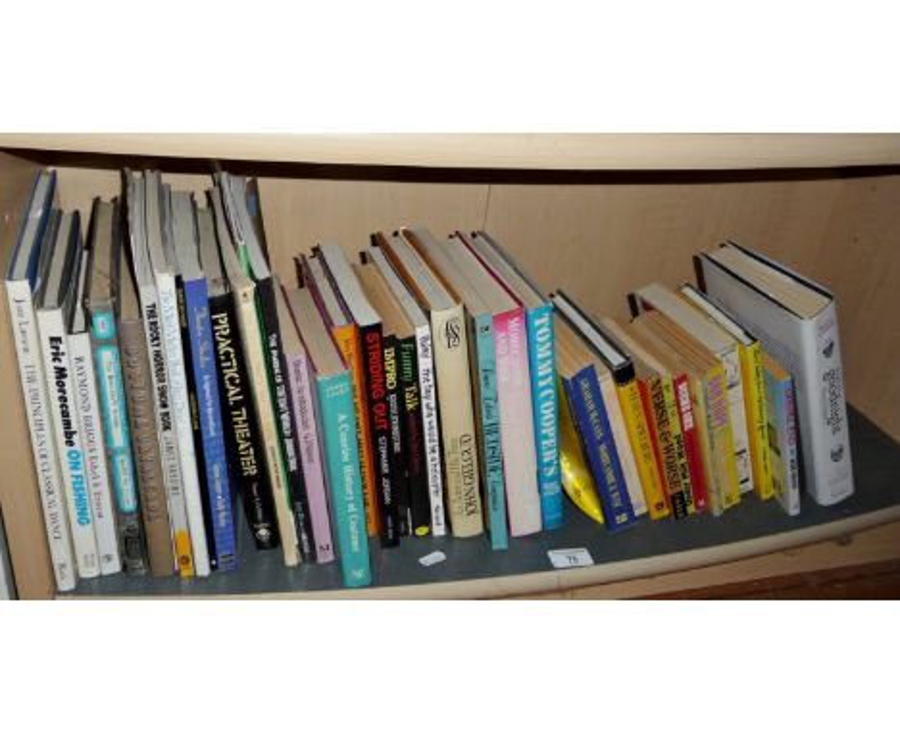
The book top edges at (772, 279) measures 2.7cm across.
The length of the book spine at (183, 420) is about 23.3cm.
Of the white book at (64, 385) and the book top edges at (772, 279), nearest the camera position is the white book.
